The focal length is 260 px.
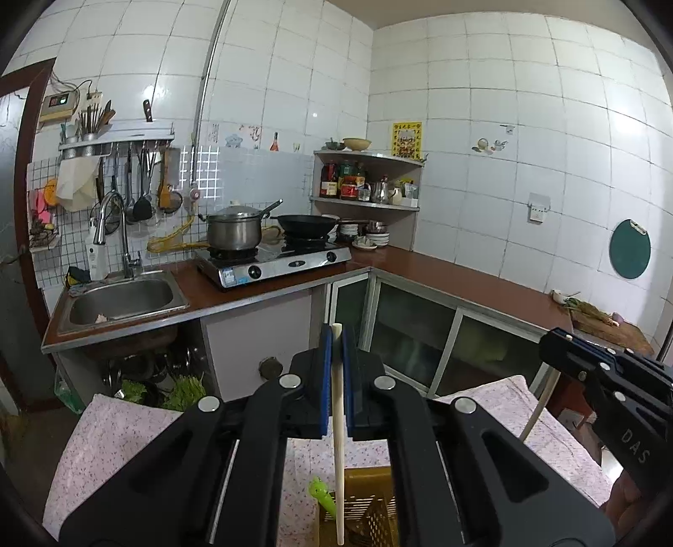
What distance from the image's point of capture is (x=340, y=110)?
5.553ft

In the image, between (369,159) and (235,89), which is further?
(369,159)

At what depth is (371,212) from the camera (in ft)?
6.464

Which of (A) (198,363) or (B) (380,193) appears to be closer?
(A) (198,363)

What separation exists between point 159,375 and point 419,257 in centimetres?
175.7

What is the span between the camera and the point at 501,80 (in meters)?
1.101

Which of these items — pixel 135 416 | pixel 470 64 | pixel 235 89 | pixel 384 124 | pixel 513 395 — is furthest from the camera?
pixel 384 124

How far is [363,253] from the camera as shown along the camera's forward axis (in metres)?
1.652

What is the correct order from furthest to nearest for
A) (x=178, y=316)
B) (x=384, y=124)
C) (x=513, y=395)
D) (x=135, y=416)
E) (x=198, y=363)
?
(x=384, y=124) > (x=198, y=363) > (x=178, y=316) > (x=513, y=395) > (x=135, y=416)

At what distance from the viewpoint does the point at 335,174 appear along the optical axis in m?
1.689

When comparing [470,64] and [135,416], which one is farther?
[470,64]

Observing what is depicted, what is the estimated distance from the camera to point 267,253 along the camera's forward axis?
1155 mm

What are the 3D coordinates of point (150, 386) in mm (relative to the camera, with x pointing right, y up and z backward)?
(-850, -539, -869)

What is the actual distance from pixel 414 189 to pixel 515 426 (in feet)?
5.231

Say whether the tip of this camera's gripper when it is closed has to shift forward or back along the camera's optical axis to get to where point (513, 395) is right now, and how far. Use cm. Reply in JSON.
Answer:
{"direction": "forward", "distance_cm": 35.7}

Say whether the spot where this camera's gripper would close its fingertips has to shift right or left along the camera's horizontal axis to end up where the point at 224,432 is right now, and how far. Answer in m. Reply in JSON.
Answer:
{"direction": "left", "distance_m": 0.033}

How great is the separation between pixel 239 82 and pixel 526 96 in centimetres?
174.7

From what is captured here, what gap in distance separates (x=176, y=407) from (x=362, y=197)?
1585 mm

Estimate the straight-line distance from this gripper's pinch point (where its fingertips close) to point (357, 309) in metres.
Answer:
1.360

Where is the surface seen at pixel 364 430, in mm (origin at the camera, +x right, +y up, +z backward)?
(8, -46, -64)

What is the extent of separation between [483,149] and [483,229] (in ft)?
1.734

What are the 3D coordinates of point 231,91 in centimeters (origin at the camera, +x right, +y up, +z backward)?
(-57.6, 97.7, -110.3)

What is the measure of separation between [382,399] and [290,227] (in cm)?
126.1

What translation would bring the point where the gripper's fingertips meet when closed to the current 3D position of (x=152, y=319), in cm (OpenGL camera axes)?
(-57.7, -12.6, -52.4)

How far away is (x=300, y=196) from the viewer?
1683 mm

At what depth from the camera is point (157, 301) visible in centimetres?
87.2

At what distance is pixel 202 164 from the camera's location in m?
1.140
